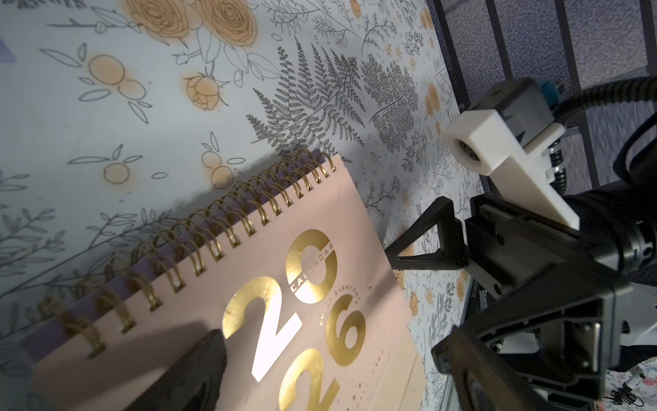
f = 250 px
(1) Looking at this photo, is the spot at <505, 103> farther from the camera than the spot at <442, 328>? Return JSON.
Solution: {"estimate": false}
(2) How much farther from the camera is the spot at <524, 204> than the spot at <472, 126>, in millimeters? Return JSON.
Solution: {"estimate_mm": 27}
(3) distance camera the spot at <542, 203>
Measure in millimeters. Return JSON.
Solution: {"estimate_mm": 141}
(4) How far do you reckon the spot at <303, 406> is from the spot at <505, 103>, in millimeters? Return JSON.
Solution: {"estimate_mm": 178}
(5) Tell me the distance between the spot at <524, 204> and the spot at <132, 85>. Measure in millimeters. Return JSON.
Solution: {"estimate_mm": 224}
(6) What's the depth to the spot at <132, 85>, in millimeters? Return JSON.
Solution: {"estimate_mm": 112}
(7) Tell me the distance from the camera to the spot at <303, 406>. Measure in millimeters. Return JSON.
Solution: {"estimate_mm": 128}
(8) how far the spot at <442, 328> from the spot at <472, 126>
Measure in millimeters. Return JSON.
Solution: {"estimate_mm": 253}
